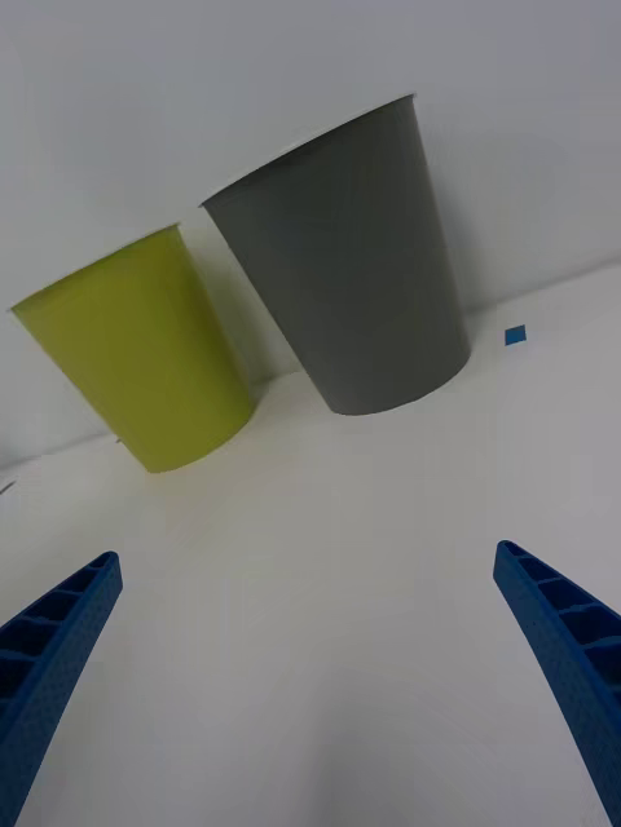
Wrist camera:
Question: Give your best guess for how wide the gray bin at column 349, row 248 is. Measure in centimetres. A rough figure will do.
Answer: about 16 centimetres

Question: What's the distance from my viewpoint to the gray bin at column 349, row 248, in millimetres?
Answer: about 398 millimetres

